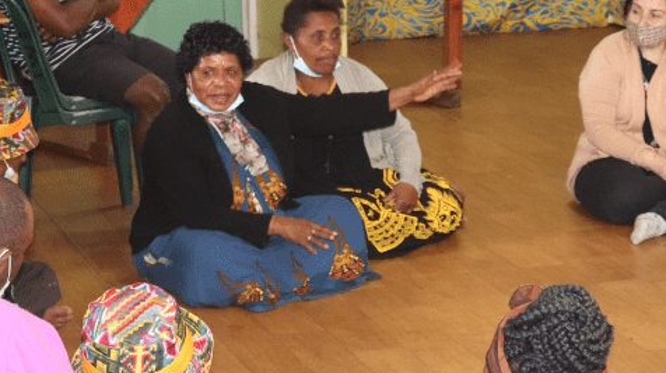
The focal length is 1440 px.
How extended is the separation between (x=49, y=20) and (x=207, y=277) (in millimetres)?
1178

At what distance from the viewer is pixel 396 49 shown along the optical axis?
7.25 m

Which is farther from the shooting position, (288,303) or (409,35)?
(409,35)

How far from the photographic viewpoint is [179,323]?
6.78 ft

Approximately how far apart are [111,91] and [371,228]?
39.4 inches

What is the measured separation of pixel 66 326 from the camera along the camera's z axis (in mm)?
3710

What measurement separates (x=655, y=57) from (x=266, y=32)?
122 inches

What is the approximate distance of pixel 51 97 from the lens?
453 centimetres

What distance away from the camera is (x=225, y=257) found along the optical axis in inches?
150

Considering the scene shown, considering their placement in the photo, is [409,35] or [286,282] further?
[409,35]

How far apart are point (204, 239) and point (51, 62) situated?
1.16 meters

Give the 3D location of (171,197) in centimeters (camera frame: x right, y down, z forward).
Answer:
(-43, 3, 383)

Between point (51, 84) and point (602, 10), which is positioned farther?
point (602, 10)

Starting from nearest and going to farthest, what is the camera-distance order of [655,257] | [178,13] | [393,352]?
1. [393,352]
2. [655,257]
3. [178,13]

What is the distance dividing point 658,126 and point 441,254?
85 centimetres

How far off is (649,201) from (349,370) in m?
1.38

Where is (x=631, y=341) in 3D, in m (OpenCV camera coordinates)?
(0.74, 0.38, 3.55)

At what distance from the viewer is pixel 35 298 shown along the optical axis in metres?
3.11

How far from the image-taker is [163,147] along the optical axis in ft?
12.4

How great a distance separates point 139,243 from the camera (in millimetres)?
3981

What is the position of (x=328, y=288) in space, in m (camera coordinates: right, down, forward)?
(-0.01, 0.28, 3.95)

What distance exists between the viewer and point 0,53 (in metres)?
4.56

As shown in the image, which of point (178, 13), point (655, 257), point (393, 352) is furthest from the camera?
point (178, 13)
